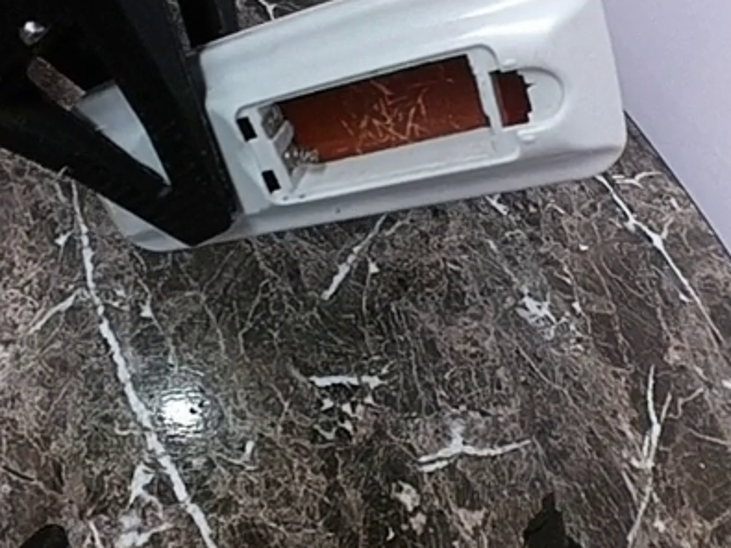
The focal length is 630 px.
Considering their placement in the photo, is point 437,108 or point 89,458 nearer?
point 437,108

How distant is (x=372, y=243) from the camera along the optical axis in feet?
1.323

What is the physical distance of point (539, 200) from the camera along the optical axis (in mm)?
478

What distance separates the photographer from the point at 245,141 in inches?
5.19

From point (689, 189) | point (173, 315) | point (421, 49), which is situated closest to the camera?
point (421, 49)

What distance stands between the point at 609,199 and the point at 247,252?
311 millimetres

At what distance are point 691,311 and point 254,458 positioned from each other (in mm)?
348

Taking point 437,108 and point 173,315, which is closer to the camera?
point 437,108

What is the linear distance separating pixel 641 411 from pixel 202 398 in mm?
271

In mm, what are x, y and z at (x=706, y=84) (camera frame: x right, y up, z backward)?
(337, 178, -543)

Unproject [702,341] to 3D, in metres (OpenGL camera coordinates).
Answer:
(0.255, -0.053, -0.434)

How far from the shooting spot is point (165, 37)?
4.47 inches

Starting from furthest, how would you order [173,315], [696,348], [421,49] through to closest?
[696,348] → [173,315] → [421,49]

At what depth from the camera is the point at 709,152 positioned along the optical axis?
21.69 inches

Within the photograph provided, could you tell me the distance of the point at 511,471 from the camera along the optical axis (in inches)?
13.02

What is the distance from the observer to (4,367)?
28.4cm

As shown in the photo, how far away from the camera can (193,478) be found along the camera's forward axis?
11.11 inches

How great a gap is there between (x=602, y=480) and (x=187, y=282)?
10.46 inches

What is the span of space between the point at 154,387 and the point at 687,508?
0.322 metres

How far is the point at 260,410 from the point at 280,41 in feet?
0.746

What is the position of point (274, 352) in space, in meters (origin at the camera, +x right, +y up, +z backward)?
(-0.048, -0.042, -0.337)

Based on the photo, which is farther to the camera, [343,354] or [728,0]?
[728,0]

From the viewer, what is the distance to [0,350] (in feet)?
0.946
